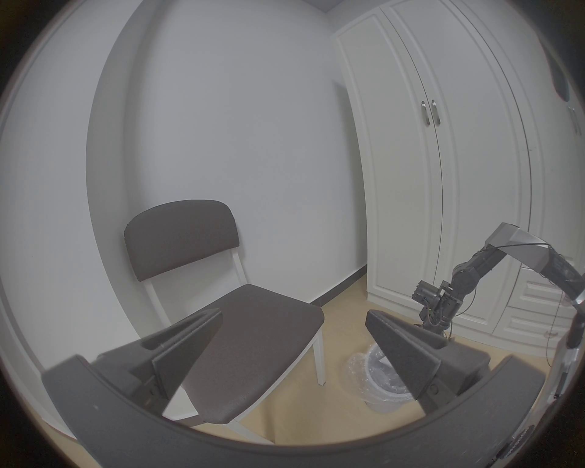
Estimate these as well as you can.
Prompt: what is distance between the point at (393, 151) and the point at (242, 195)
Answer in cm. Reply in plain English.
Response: Looks like 72.9 cm.

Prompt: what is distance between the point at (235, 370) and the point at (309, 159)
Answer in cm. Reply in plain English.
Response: Looks like 93.3 cm.

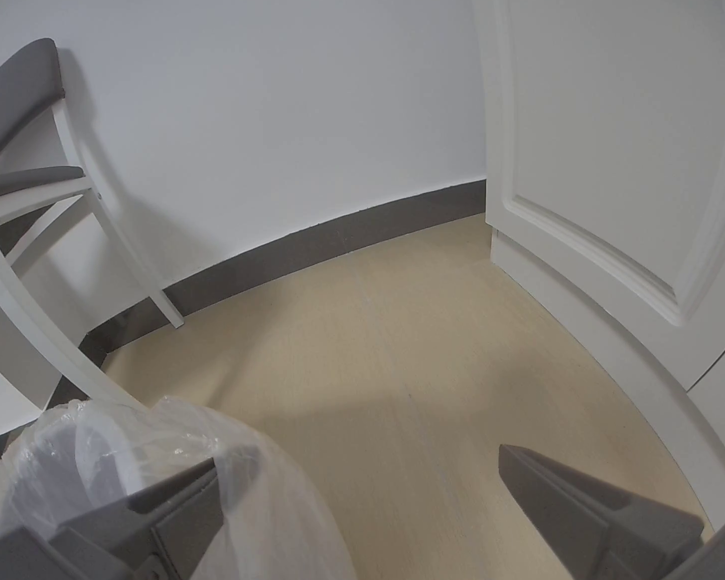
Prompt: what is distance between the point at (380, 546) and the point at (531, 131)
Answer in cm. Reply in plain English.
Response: Looks like 50.8 cm.

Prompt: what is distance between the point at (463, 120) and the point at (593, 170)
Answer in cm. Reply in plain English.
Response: Looks like 42.5 cm.

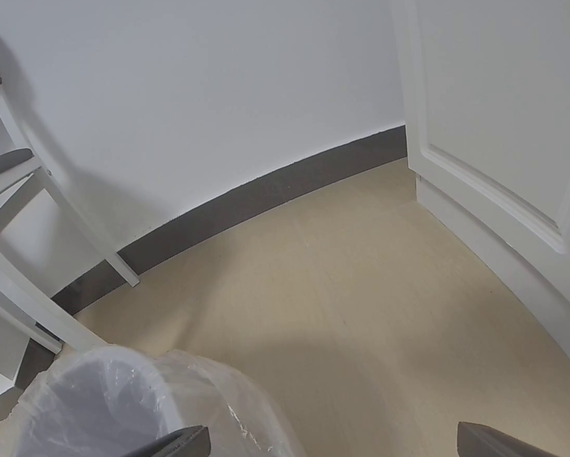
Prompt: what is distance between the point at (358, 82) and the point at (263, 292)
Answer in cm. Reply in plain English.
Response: Looks like 52.9 cm.

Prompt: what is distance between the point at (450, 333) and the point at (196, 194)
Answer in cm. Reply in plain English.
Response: Looks like 62.5 cm.

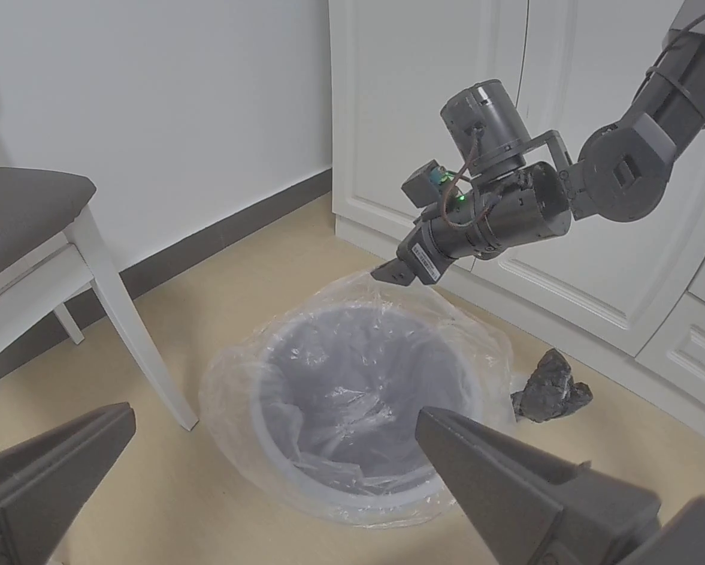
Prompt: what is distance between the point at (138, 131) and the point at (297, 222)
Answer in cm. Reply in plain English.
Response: Looks like 56.3 cm.

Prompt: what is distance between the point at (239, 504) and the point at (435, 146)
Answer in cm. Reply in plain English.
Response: Looks like 70.7 cm.

